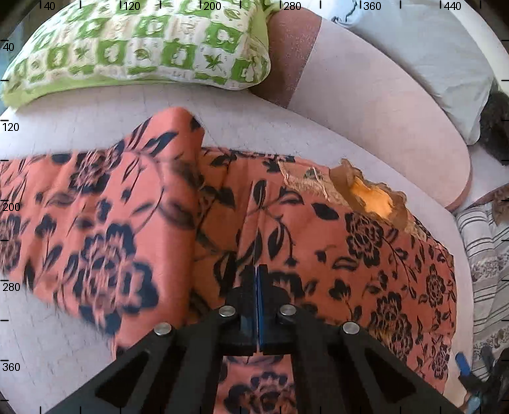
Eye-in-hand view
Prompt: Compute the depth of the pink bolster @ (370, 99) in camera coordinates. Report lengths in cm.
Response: 31.5

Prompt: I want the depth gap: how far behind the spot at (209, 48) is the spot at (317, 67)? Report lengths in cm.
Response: 10.2

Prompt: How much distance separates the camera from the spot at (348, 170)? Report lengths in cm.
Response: 23.2

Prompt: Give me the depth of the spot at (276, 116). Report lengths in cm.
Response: 28.4

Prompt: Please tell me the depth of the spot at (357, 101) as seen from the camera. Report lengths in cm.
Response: 32.2

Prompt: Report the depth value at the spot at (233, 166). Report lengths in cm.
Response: 17.0

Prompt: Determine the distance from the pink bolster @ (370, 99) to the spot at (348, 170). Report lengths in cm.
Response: 21.7

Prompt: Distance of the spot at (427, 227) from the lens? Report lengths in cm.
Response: 30.1

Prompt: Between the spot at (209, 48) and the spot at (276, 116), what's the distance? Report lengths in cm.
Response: 14.1

